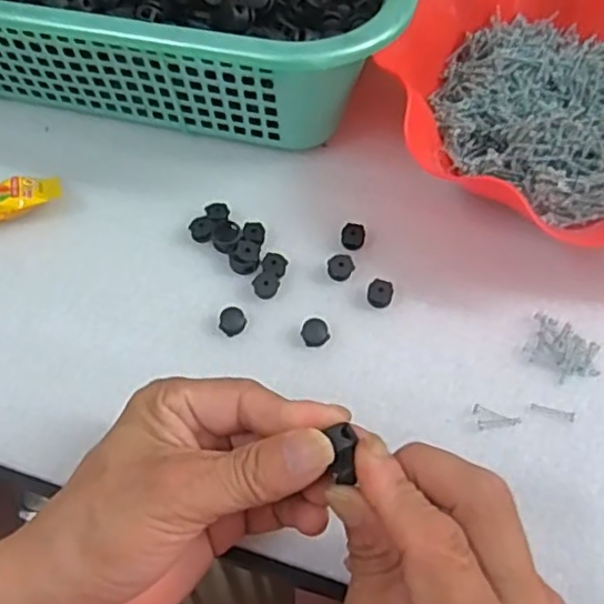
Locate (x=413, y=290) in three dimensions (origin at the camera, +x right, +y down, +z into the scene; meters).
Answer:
(0.059, -0.007, 0.374)

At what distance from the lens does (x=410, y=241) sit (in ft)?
1.276

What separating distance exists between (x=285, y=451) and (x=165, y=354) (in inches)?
4.76

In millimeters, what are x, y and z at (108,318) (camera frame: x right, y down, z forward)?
(-106, 9, 364)

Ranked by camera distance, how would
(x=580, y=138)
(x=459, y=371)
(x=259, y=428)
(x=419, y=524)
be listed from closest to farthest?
(x=419, y=524) → (x=259, y=428) → (x=459, y=371) → (x=580, y=138)

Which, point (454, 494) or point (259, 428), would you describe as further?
point (259, 428)

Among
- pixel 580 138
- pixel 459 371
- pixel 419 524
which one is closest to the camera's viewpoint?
pixel 419 524

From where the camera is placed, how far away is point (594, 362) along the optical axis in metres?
0.352

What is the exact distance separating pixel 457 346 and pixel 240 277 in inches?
4.72

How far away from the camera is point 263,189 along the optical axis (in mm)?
406

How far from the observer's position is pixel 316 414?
10.26 inches

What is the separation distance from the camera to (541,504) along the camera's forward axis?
0.319 m

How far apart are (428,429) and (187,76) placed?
225 mm

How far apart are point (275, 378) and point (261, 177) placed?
0.434 ft

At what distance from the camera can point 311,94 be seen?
0.378 meters

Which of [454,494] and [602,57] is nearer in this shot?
[454,494]

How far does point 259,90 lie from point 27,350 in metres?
0.187

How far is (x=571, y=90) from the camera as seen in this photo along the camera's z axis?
1.352 feet

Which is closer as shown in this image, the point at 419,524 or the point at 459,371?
the point at 419,524

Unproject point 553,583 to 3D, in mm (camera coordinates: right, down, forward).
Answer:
(104, 117, 305)

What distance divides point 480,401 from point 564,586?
0.275ft

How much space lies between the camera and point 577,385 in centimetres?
34.6

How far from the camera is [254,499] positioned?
253 mm
